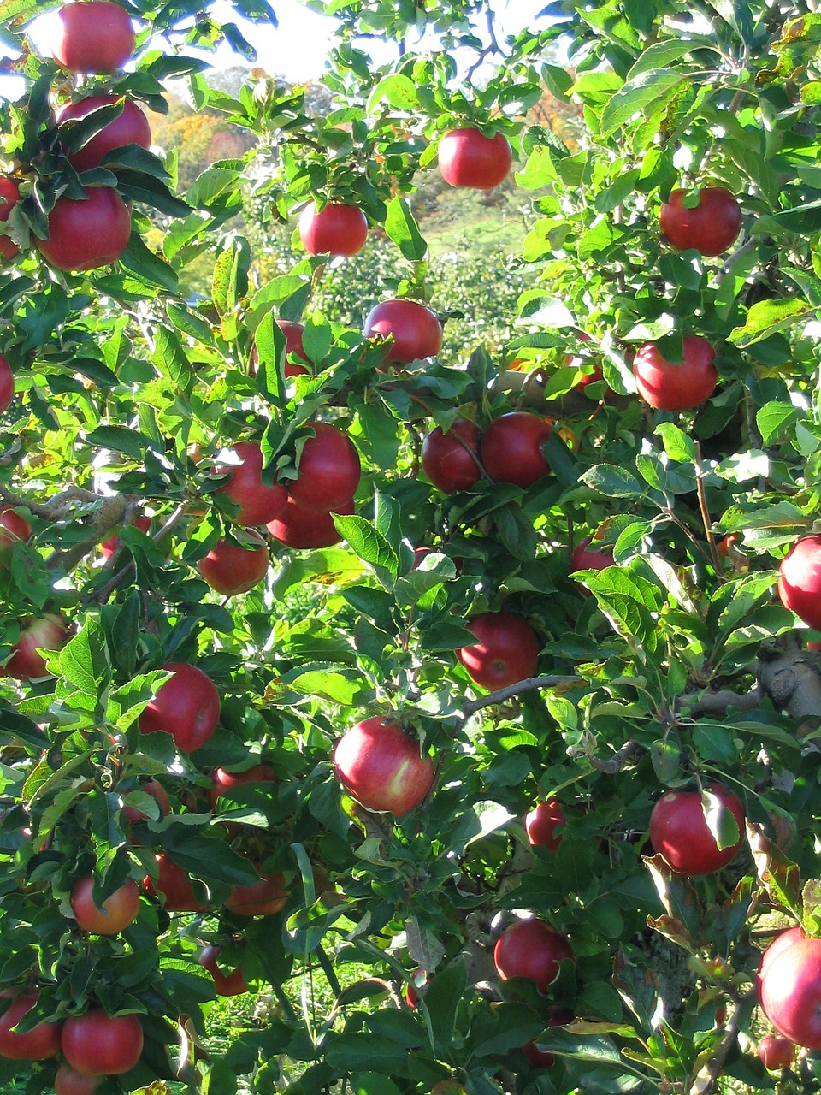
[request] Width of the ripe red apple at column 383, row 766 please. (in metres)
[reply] About 0.08 meters.
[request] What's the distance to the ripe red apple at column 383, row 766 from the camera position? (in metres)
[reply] About 1.26 meters.
